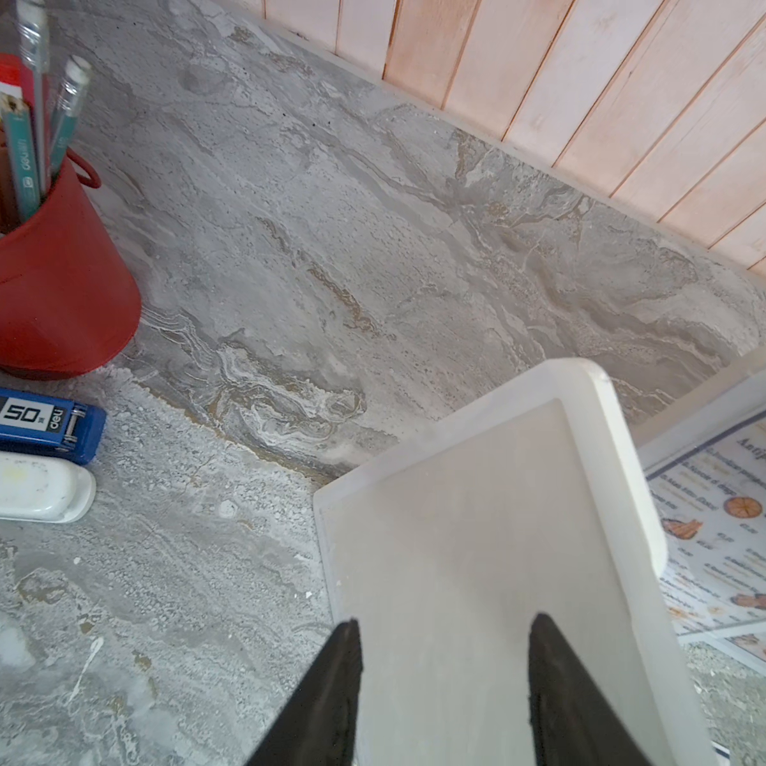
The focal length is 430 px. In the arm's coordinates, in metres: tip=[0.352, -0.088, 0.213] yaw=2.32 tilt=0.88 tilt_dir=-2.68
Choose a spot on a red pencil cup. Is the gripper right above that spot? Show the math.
Red pencil cup: at (36, 299)
Going straight down, the gripper lands at: (353, 594)
Offset right in the picture ≈ -0.157 m
Offset up in the picture ≈ 0.121 m
Picture right, in the arm's axes = (cos(yaw), sin(yaw)) = (cos(2.32), sin(2.32)) = (-0.681, 0.732)
Picture up, in the arm's axes = (-sin(yaw), cos(yaw)) = (-0.732, -0.681)
Move = offset right * picture right + offset up * picture up = -0.157 * (-0.681, 0.732) + 0.121 * (-0.732, -0.681) = (0.018, -0.197) m
Target = tip + move = (0.352, -0.088) + (0.018, -0.197) = (0.370, -0.285) m
Length of the move = sqrt(0.018^2 + (-0.197)^2) = 0.198 m
Lined up (within 0.02 m)? 0.198 >= 0.02, so no
